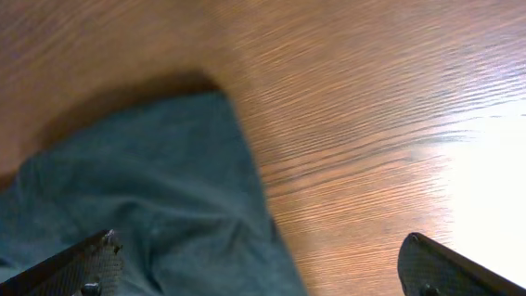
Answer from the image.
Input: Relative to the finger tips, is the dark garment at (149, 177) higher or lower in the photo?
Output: In the photo, the dark garment at (149, 177) appears higher than the finger tips.
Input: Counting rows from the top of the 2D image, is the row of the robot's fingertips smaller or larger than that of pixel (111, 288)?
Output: The row number is smaller for the robot's fingertips.
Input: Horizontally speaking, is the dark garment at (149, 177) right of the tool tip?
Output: no
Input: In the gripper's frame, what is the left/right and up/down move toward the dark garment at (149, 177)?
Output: It's 0.092 meters left and 0.064 meters down in the gripper's frame.
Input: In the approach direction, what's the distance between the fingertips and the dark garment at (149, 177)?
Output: About 0.140 meters, forward only.
